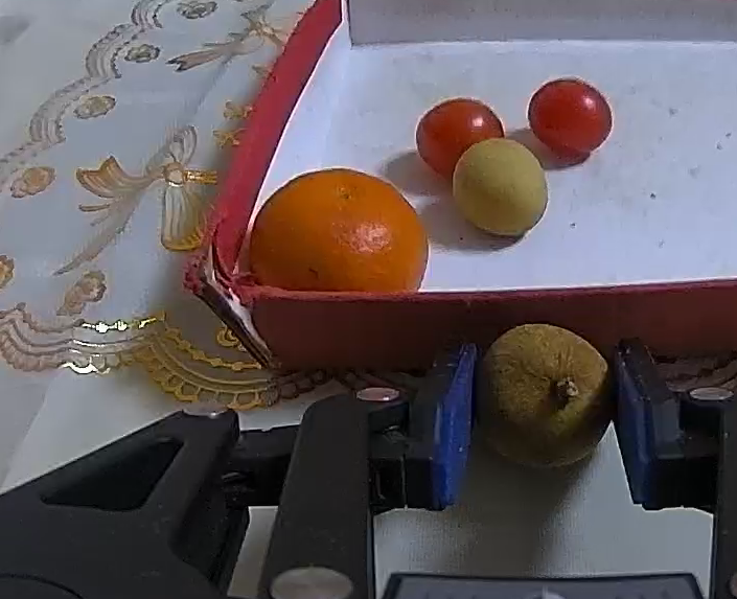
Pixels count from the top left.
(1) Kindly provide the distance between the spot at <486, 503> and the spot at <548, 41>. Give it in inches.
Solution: Approx. 8.8 inches
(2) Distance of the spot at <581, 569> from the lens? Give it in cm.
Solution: Approx. 15.2 centimeters
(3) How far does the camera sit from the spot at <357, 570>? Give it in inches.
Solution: Approx. 2.8 inches
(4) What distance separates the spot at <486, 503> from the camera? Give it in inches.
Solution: Approx. 6.6 inches
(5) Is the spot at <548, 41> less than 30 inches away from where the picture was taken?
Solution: Yes
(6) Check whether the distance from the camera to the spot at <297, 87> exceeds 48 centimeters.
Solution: No
